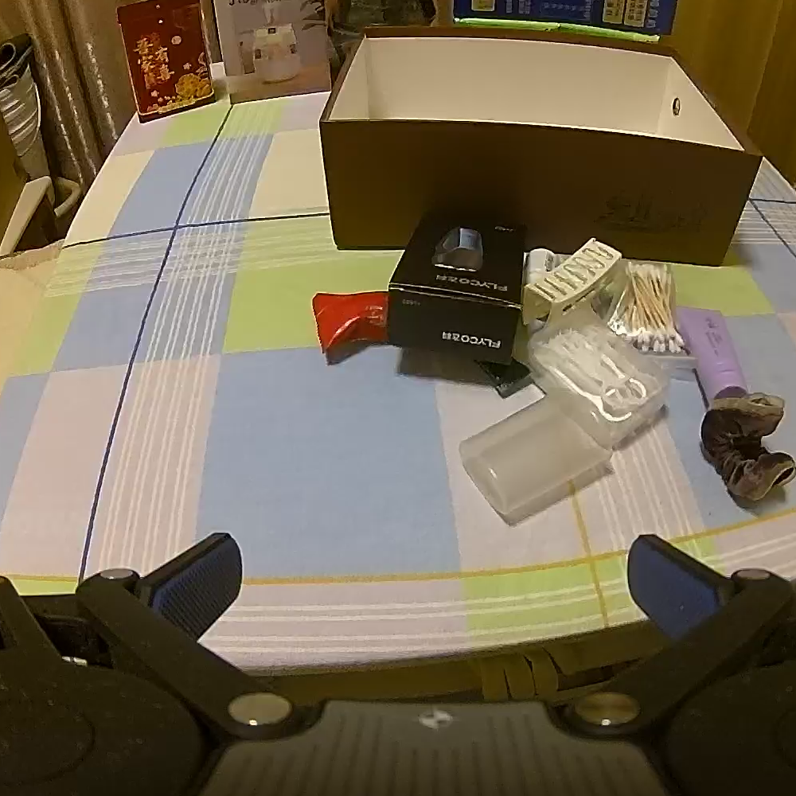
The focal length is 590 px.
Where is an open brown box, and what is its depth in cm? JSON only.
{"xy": [543, 200], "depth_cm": 43.5}
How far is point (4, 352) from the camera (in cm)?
77.2
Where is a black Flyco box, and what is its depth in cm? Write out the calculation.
Position in the image: (459, 294)
Endpoints: (393, 273), (521, 295)
Apparent span = sqrt((521 - 393)^2 + (295 - 273)^2) = 130 px
Physical span: about 7.8 cm
Depth = focal length * physical span / apparent span = 590 * 7.8 / 130 = 35.4 cm
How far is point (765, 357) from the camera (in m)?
0.407
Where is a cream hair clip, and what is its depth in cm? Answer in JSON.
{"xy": [569, 275], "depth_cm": 39.5}
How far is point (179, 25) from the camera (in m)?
0.567
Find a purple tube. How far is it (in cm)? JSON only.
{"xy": [713, 355], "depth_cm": 37.2}
